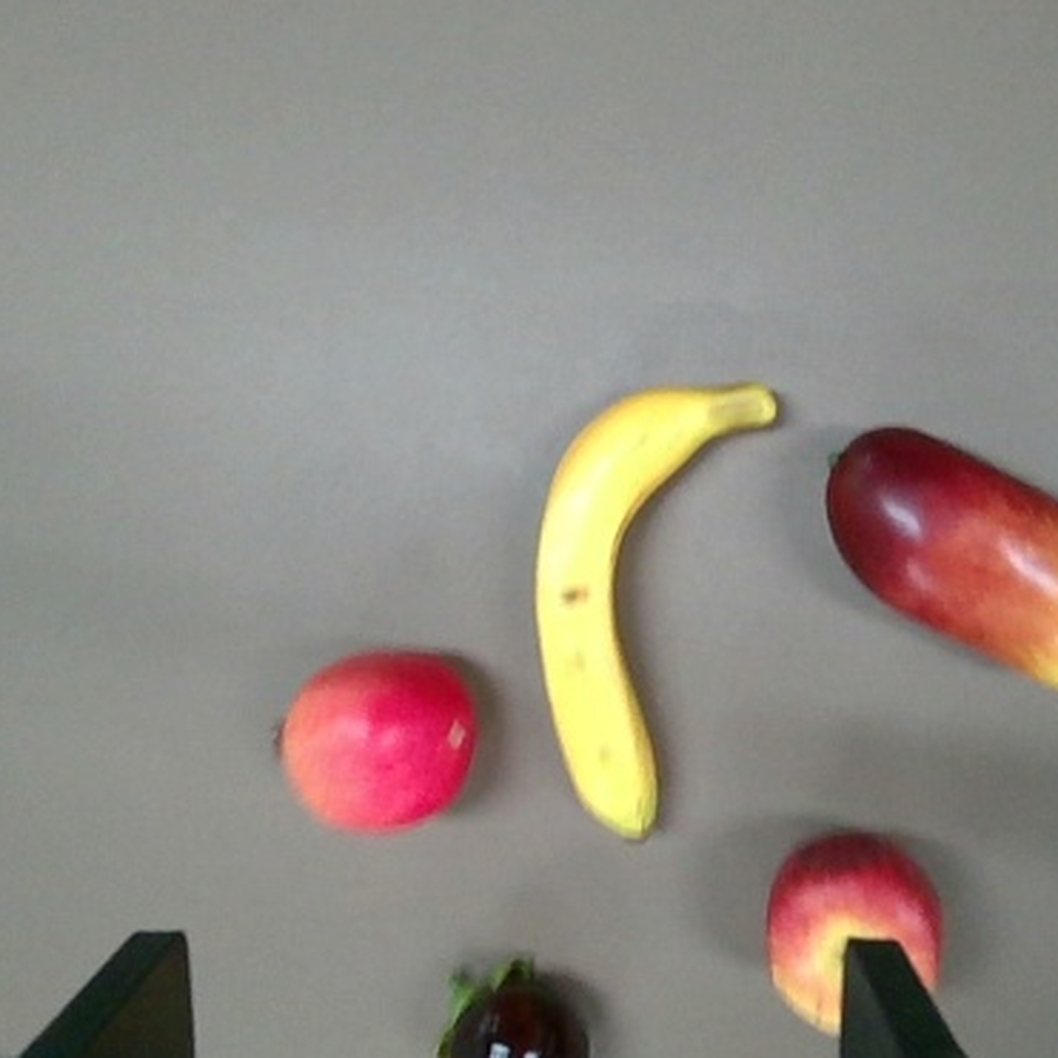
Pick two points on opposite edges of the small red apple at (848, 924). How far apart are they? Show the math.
Actual size ≈ 6.6 cm
Edge pixels: (770, 962), (930, 885)
Size in pixels = sqrt((930 - 770)^2 + (962 - 885)^2) = 178 px
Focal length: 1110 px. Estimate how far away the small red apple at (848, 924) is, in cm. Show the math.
Distance = focal length * actual size / size in pixels = 1110 * 6.6 / 178 = 41.2 cm
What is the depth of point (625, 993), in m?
0.492
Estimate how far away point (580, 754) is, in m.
0.451
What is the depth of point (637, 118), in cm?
45.5
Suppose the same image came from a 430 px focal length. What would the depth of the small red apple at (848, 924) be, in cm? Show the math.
Distance = focal length * actual size / size in pixels = 430 * 6.6 / 178 = 15.9 cm
